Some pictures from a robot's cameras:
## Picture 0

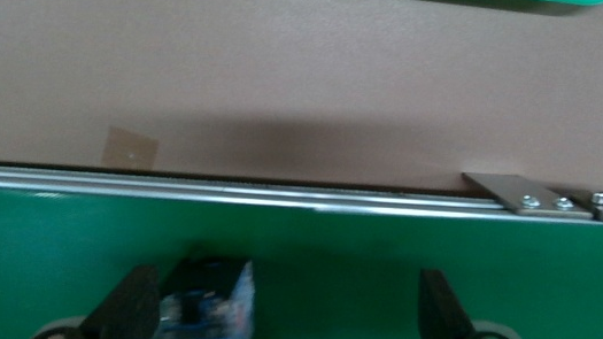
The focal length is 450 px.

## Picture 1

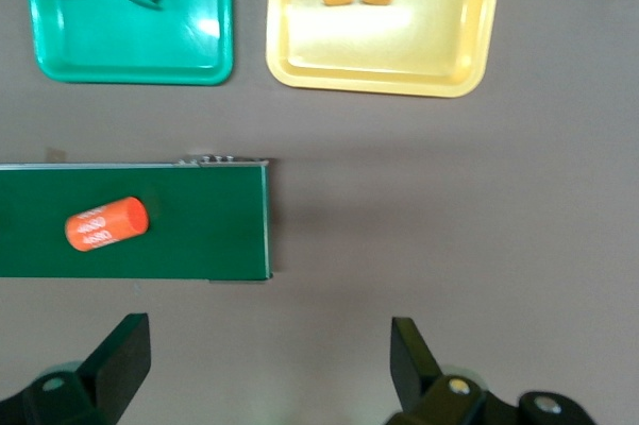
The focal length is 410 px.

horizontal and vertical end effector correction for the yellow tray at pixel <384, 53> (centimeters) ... right by 12.0, then up by 17.4
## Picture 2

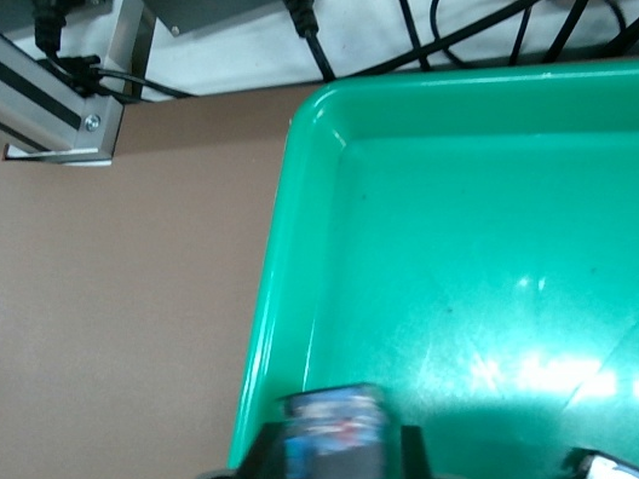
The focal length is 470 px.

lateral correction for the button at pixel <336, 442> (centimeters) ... left by 0.3
